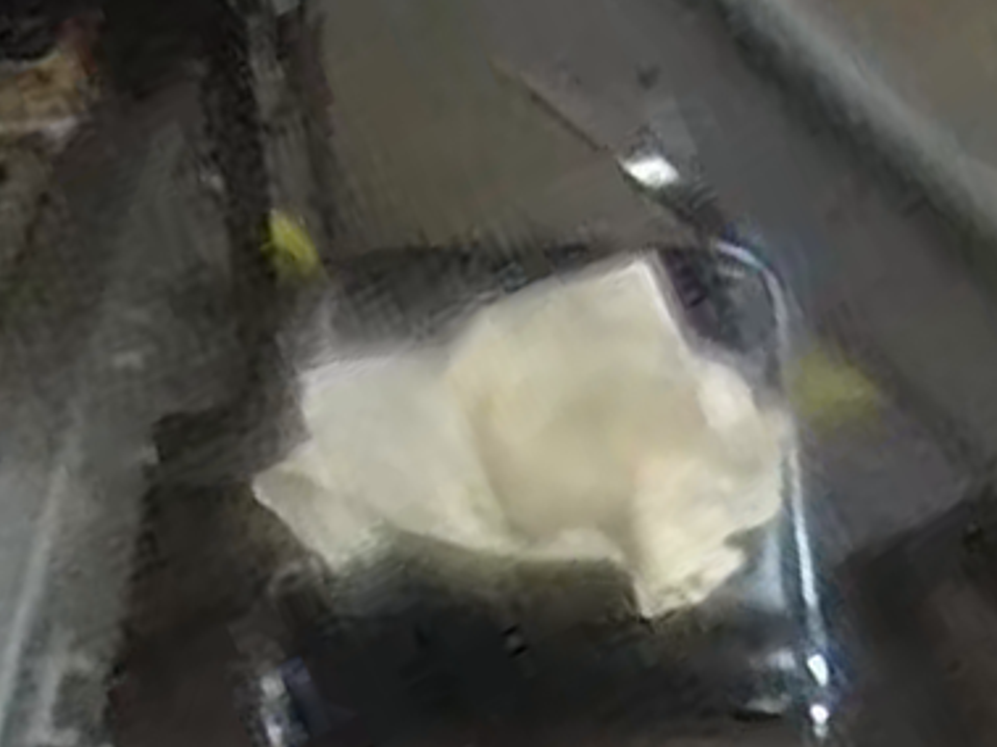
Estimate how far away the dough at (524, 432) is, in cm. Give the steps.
Edges: (252, 483), (789, 480)
True span ≈ 35.4 cm
Span in pixels = √((789 − 252)² + (483 − 480)²) = 537 px
Focal length ≈ 2030 px
Depth = focal length × true span ÷ span in pixels = 2030 × 35.4 ÷ 537 = 133.8 cm
